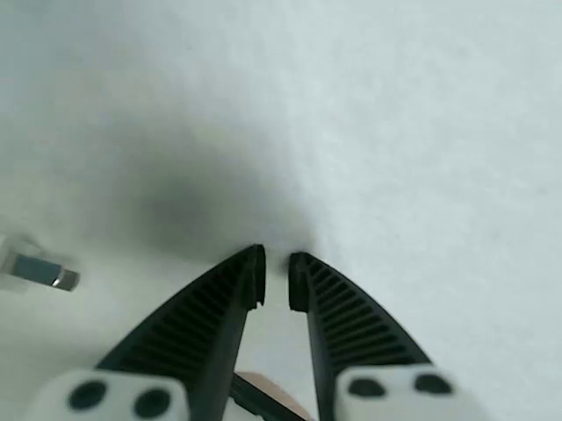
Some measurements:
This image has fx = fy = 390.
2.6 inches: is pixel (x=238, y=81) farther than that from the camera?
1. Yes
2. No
1. Yes
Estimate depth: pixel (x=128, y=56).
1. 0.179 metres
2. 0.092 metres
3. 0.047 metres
2. 0.092 metres
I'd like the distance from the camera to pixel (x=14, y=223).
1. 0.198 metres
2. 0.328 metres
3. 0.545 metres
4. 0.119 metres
4. 0.119 metres
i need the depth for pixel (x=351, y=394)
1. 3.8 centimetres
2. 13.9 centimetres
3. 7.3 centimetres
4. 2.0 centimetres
3. 7.3 centimetres
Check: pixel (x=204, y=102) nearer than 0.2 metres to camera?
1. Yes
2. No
1. Yes
